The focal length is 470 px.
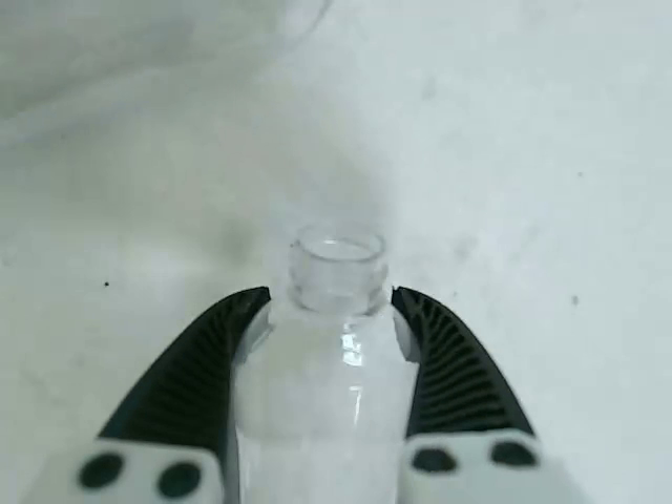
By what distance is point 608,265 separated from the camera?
0.138 metres

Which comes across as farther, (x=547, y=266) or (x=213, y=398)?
(x=547, y=266)

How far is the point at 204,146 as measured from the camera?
12.6cm

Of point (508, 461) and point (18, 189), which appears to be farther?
point (18, 189)

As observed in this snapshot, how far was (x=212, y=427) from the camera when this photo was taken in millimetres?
87

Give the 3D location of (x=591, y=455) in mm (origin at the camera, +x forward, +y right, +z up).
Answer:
(164, 86, -70)

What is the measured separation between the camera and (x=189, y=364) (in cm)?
9.9

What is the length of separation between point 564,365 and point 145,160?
13.9 cm

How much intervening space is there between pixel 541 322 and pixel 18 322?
0.158 metres

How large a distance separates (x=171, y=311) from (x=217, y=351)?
4.5 cm

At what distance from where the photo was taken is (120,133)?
0.124m

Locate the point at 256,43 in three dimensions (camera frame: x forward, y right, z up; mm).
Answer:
(118, -22, 52)

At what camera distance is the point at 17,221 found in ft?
0.431

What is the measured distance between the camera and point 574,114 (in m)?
0.125

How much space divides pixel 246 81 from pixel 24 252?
3.16 inches

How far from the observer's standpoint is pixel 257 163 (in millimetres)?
128
